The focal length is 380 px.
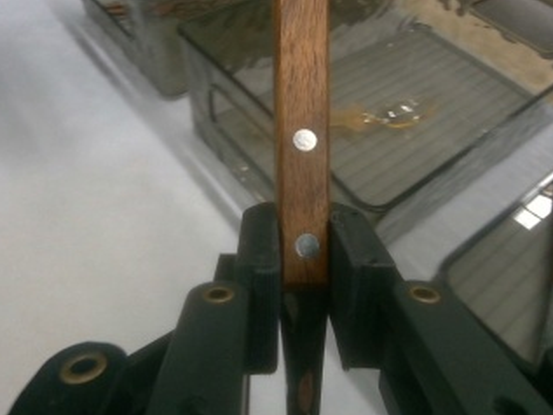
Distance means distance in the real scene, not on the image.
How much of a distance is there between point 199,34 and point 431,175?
0.149 metres

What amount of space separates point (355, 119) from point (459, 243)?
4.19 inches

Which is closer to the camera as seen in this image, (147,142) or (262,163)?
(262,163)

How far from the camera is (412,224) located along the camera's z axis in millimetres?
225

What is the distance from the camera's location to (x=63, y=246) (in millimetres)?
209

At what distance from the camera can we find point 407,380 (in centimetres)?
6.4

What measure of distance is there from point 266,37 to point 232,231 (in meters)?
0.132

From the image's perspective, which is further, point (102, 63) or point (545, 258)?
point (102, 63)

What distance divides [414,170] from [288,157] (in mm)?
199

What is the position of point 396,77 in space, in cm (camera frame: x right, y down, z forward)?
(10.0, -10.8, 31.7)

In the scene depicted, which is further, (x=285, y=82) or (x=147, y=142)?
(x=147, y=142)

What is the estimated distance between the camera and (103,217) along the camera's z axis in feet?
0.727

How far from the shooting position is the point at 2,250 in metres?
0.204

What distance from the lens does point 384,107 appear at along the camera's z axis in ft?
0.963

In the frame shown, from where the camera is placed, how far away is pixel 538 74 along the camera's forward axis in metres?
0.311

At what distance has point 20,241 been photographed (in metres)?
0.208

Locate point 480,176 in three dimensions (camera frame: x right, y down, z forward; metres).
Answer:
(0.140, -0.021, 0.263)
